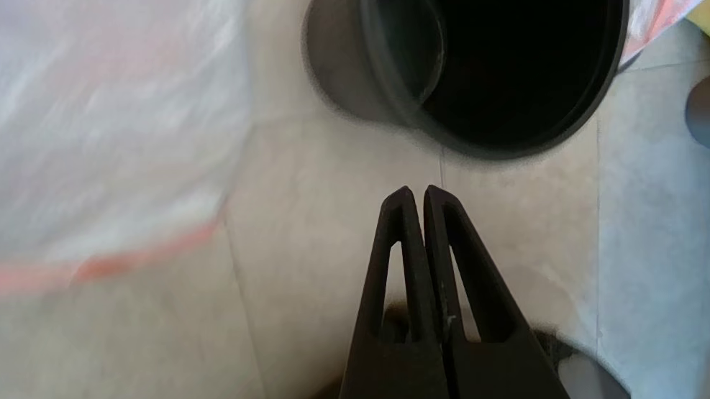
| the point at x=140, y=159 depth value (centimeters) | 43 |
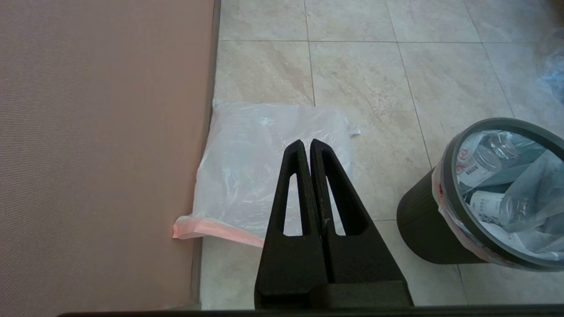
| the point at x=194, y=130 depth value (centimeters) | 62 |
